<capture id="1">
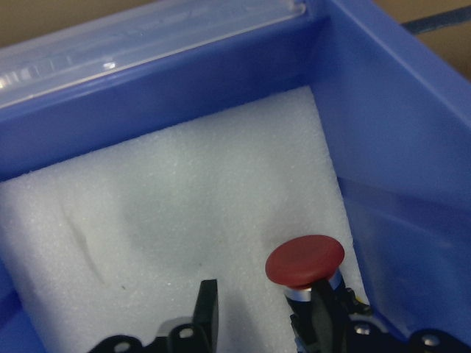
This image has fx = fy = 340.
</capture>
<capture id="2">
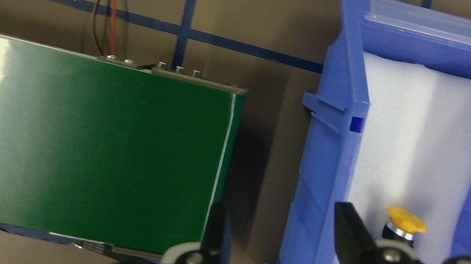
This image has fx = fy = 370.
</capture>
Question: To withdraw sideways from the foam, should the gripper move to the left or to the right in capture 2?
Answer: left

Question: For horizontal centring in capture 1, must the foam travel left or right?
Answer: right

